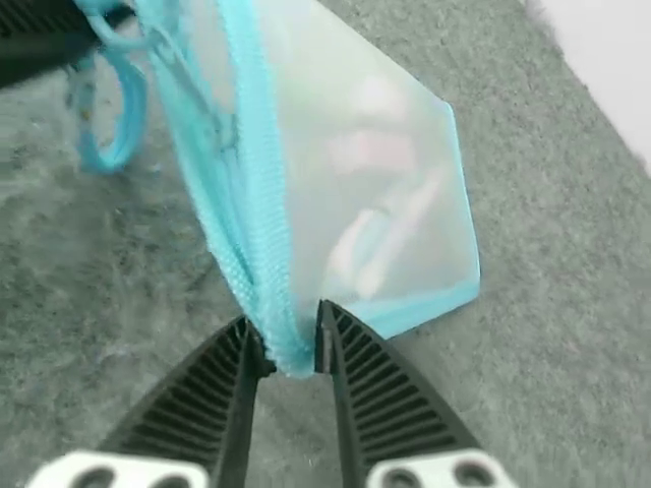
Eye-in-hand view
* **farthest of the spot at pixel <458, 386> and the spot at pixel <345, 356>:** The spot at pixel <458, 386>.
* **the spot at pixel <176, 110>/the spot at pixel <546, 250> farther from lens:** The spot at pixel <546, 250>.
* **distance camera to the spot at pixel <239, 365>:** 102 millimetres.
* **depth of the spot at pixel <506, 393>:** 261 millimetres.
